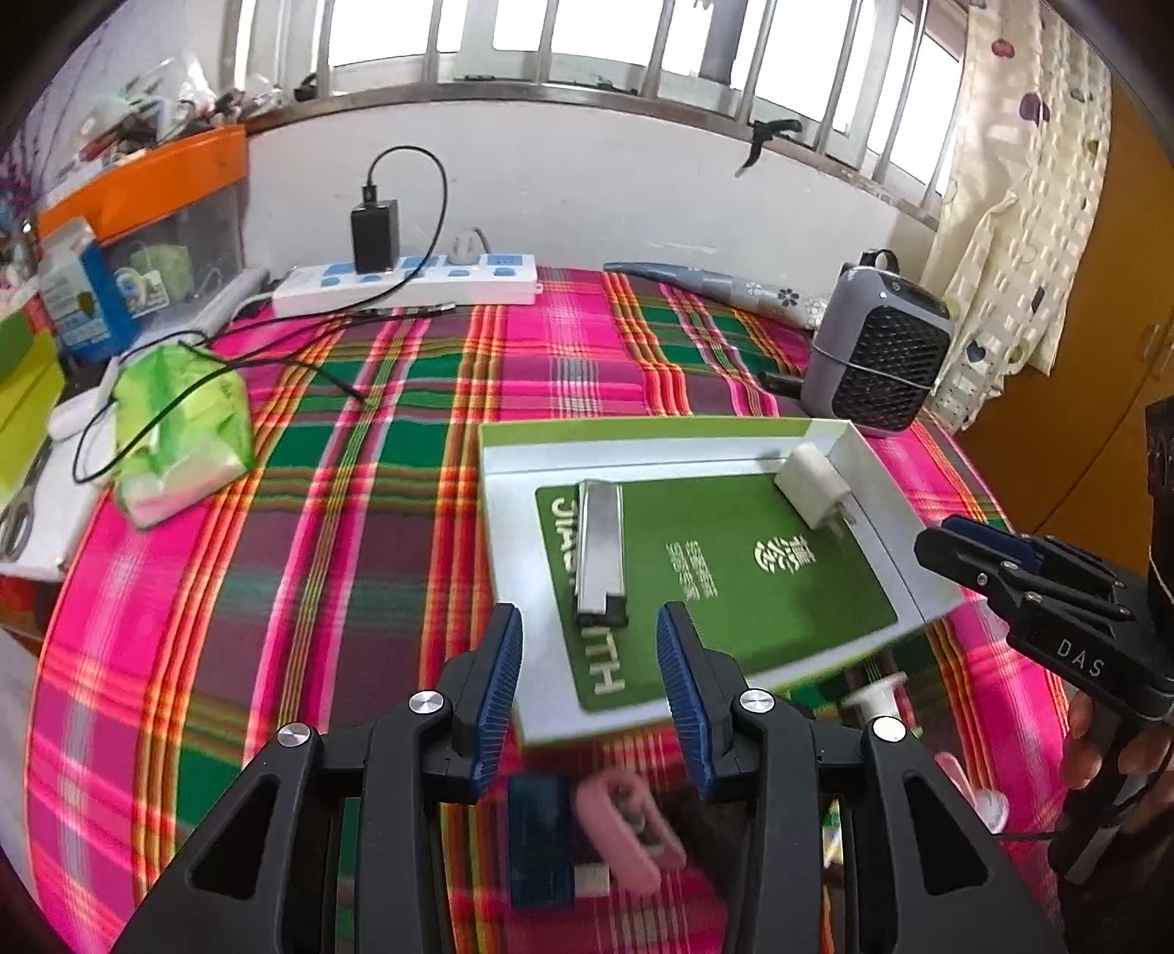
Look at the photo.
Estimate how far the plaid tablecloth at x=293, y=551 lies from the silver metal bar at x=600, y=547 in the physical scene. -> approximately 15.1 cm
The silver metal bar: how wide? -> approximately 2.1 cm
